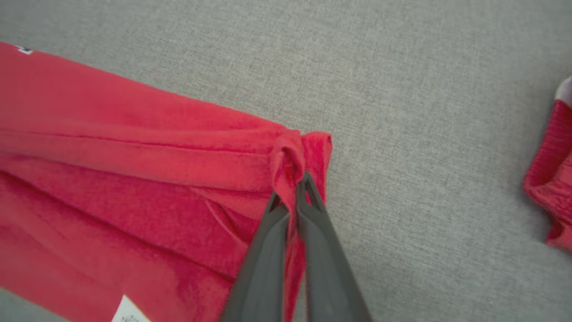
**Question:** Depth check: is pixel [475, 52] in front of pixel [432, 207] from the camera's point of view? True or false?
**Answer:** False.

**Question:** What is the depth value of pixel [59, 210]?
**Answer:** 12.8 cm.

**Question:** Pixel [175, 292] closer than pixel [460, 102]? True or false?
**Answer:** True.

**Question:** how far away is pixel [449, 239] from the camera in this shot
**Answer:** 12.3 cm.

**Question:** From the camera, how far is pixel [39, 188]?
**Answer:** 13.0 cm.

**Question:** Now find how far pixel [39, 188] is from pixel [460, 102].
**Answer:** 27.6 cm.

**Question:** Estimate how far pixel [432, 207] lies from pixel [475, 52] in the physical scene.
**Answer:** 12.0 cm.

